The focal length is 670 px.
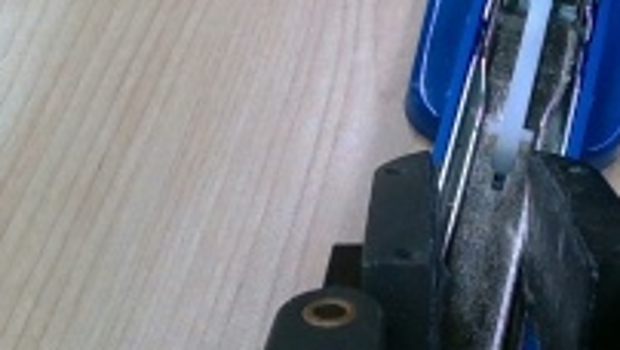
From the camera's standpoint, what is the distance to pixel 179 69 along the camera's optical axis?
0.170 meters

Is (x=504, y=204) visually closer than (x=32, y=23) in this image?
Yes

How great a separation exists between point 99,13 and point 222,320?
8.6 centimetres

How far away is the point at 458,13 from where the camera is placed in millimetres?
148

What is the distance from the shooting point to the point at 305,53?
0.165 m

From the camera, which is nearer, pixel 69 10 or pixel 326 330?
pixel 326 330

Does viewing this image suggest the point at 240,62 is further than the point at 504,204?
Yes

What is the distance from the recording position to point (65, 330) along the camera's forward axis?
154mm

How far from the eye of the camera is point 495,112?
0.100 metres

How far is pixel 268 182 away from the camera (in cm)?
15.6

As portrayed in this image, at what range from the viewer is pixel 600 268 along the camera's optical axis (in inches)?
2.70

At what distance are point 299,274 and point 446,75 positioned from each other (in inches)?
2.13

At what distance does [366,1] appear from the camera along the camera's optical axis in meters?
0.166

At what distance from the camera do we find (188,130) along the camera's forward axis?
6.46 inches

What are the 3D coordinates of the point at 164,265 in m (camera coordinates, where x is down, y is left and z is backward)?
(0.020, 0.032, -0.154)

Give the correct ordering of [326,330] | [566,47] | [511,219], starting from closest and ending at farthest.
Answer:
1. [326,330]
2. [511,219]
3. [566,47]

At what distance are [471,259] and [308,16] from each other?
0.093m

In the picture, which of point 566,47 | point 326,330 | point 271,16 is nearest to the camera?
point 326,330

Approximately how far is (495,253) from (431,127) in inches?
2.18

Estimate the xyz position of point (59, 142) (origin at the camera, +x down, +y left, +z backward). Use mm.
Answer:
(-7, 58, -170)

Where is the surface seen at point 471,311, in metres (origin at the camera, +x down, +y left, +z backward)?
(0.019, -0.023, -0.091)

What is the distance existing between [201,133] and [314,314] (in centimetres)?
9.6

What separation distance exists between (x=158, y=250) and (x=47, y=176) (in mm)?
34
